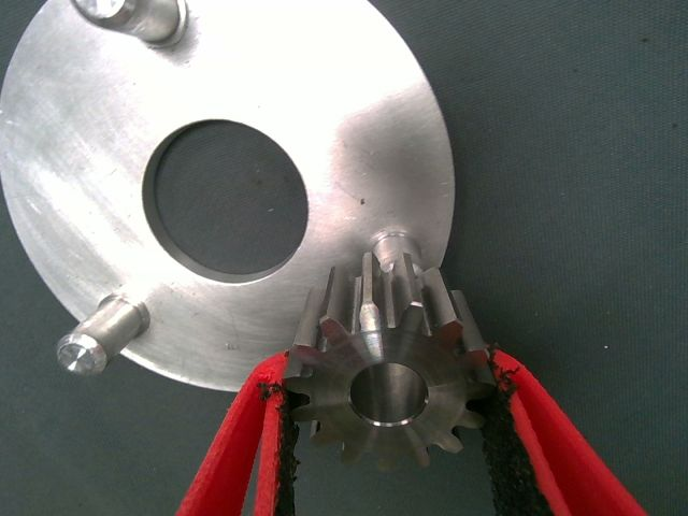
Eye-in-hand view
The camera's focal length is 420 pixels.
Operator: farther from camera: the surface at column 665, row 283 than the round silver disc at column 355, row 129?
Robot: yes
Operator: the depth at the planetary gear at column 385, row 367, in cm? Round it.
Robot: The distance between the lens and the planetary gear at column 385, row 367 is 8 cm.
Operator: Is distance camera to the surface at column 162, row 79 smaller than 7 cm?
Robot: no
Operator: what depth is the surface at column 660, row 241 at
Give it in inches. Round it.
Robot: The z-distance from the camera to the surface at column 660, row 241 is 5 in.
